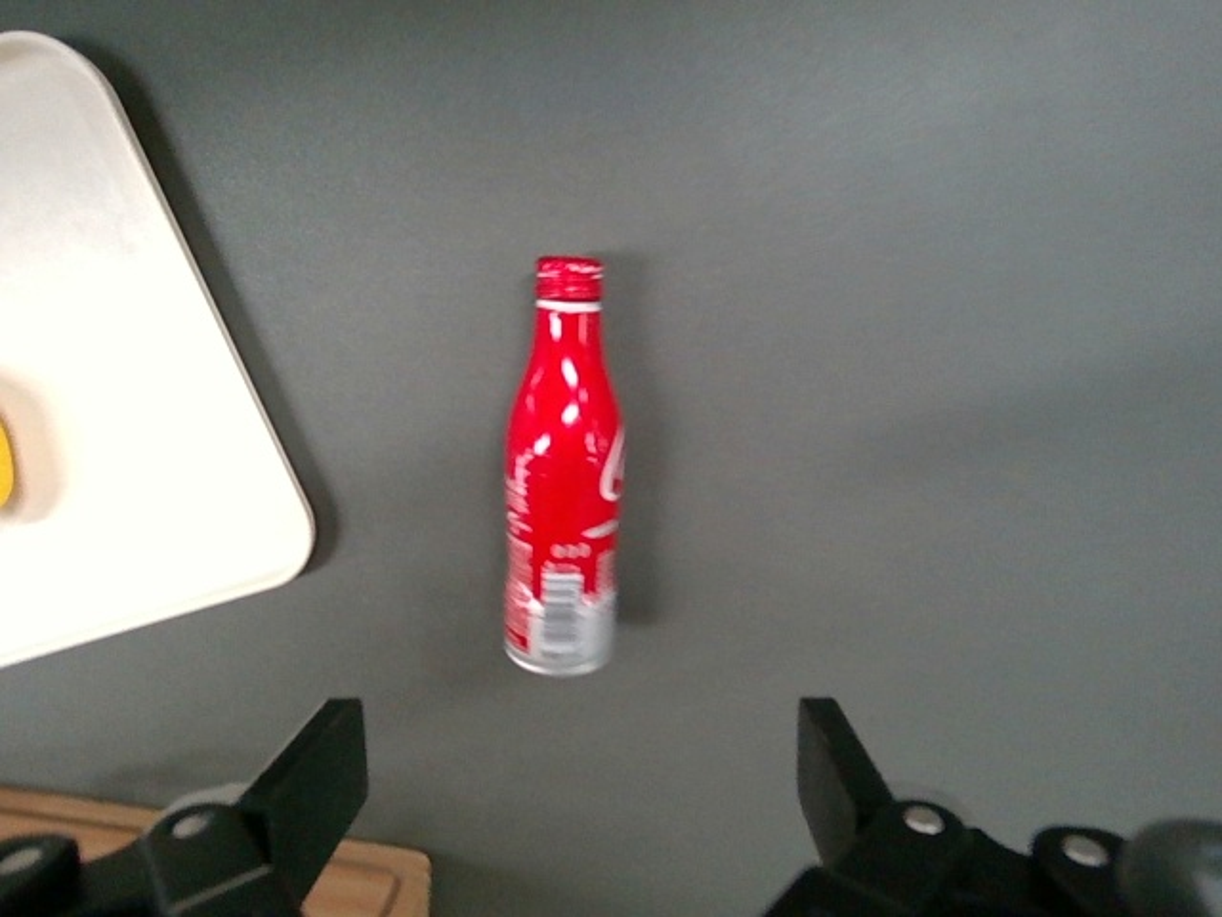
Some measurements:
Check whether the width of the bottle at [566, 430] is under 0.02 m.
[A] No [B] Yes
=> [A]
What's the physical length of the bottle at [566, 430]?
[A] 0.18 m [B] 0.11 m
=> [A]
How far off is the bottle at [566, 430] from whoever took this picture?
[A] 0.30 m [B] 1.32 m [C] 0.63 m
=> [A]
